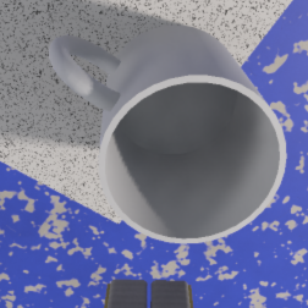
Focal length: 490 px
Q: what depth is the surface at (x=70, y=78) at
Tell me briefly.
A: Close to 8.6 inches.
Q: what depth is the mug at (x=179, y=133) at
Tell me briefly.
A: Close to 12.6 inches.
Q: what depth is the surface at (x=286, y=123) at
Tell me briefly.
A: Close to 12.9 inches.
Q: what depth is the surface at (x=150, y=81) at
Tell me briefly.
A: Close to 8.3 inches.
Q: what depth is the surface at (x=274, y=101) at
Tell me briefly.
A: Close to 12.6 inches.
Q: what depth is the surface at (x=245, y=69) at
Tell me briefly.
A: Close to 12.2 inches.
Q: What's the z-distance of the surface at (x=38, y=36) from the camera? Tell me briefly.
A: Maybe 11.5 inches.
